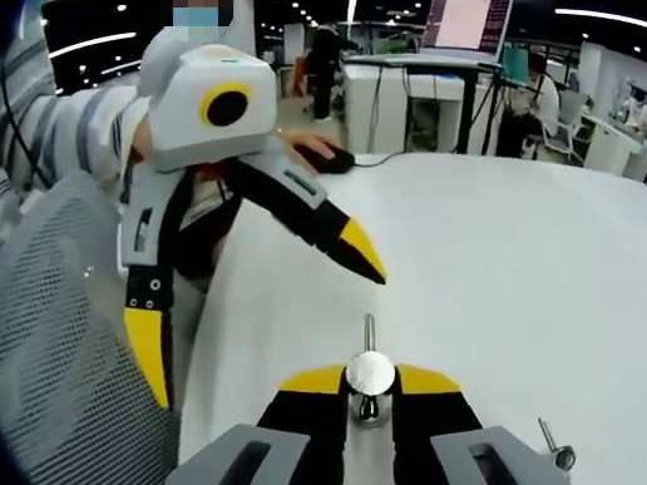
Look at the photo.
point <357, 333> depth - 0.177 m
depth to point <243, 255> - 0.253 m
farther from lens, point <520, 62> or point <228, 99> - point <520, 62>
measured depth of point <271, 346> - 0.176 m
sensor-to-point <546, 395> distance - 0.110 m
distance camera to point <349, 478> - 0.103 m
